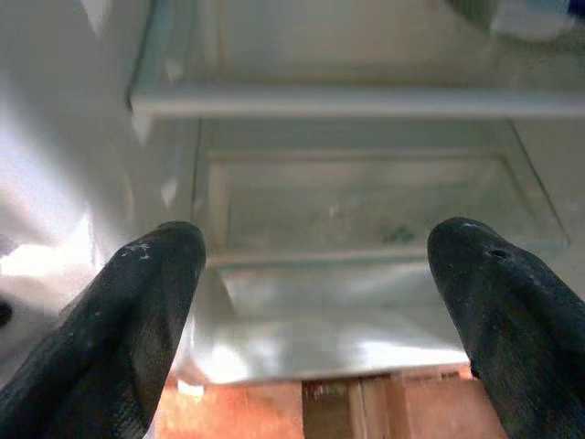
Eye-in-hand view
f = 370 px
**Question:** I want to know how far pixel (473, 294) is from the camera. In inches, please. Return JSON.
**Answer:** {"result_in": 3.1}

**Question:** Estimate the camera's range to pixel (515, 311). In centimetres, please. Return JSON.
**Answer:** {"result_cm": 6.6}

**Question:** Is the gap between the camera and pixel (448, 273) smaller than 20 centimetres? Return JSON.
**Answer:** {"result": true}

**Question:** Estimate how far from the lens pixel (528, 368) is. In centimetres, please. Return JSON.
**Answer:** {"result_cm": 6.3}

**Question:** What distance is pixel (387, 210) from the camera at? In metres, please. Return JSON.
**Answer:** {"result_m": 0.415}

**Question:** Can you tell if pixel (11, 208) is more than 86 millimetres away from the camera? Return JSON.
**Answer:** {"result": true}

